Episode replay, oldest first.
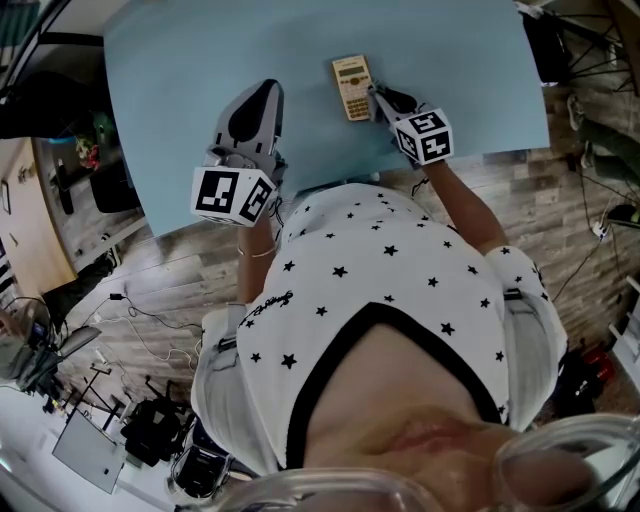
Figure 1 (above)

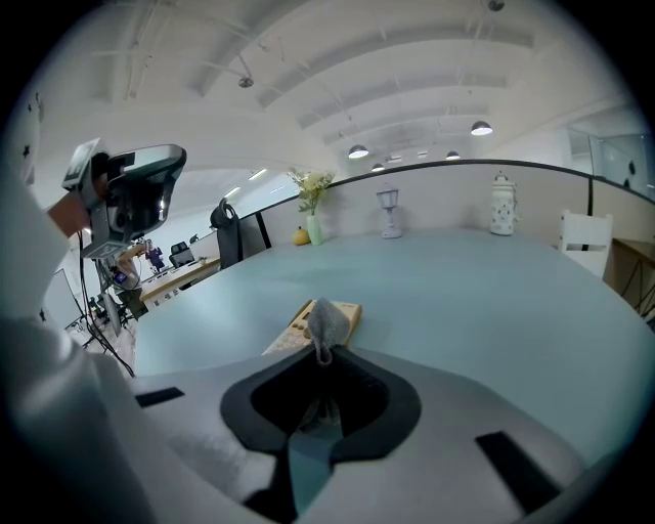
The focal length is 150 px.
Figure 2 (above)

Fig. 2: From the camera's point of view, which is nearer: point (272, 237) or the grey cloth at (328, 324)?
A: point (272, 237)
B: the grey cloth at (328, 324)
B
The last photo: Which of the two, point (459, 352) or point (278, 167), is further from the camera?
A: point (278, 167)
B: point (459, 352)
A
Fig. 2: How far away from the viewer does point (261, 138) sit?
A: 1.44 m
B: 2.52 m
B
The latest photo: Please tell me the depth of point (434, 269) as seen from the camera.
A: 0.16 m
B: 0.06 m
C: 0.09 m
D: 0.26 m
D
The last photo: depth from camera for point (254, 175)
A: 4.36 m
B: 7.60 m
A
